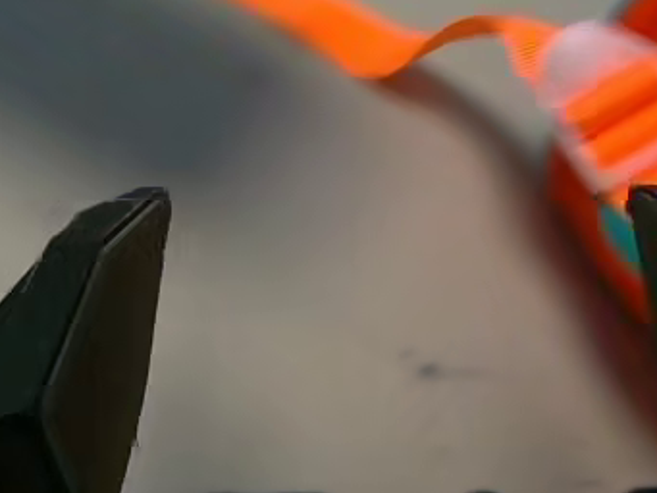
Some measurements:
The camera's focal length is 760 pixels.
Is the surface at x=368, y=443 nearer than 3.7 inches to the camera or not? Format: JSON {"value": false}
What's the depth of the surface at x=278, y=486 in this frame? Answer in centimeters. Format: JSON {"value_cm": 18.2}
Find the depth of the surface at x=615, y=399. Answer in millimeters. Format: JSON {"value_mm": 219}
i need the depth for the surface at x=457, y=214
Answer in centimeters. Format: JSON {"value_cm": 23.6}
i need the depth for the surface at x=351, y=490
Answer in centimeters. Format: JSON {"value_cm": 18.5}
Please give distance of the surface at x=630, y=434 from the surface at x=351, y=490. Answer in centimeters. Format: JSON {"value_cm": 8.5}
